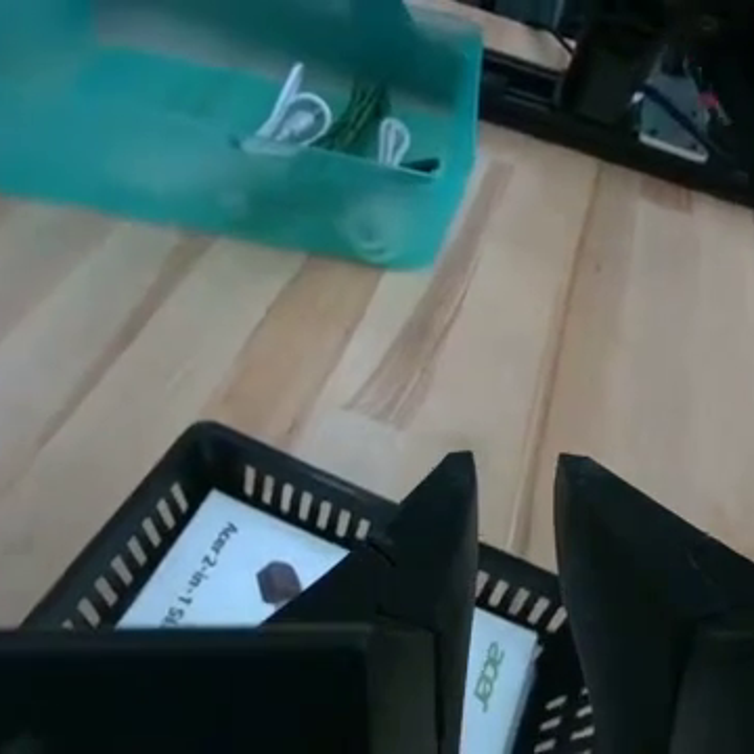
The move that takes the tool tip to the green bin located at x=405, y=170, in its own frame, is 0.038 m to the left, 0.031 m up and 0.236 m forward.
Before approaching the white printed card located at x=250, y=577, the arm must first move 0.076 m to the left and 0.076 m down.
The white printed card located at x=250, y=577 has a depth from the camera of 0.208 m.
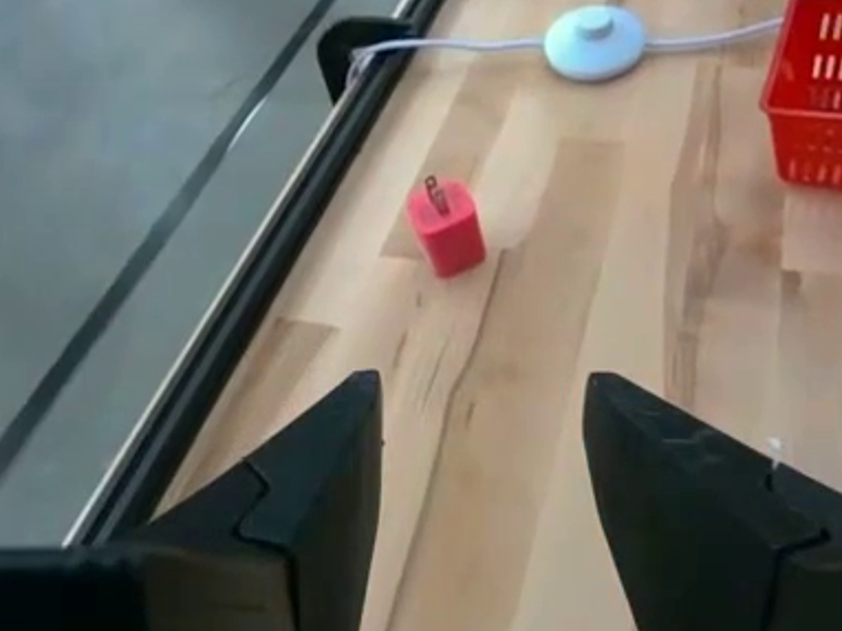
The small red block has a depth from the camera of 0.382 m.
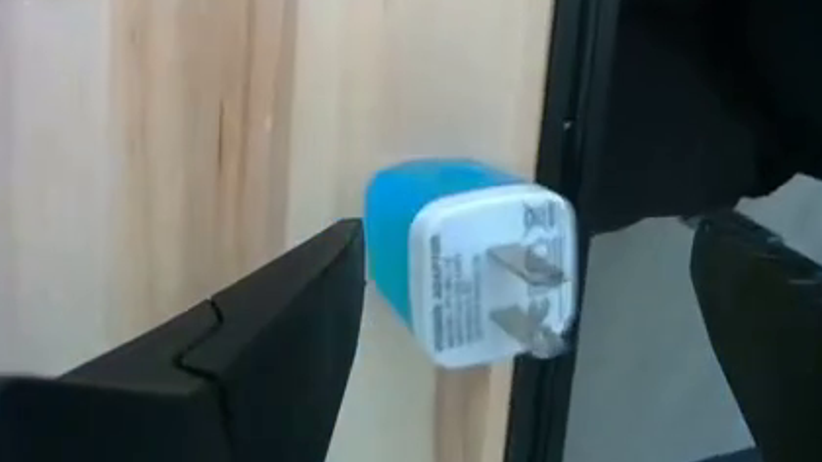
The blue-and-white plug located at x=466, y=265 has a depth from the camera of 0.124 m.
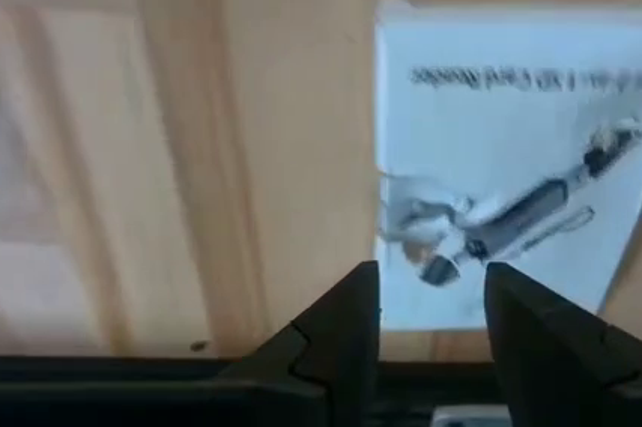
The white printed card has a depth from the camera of 0.140 m.
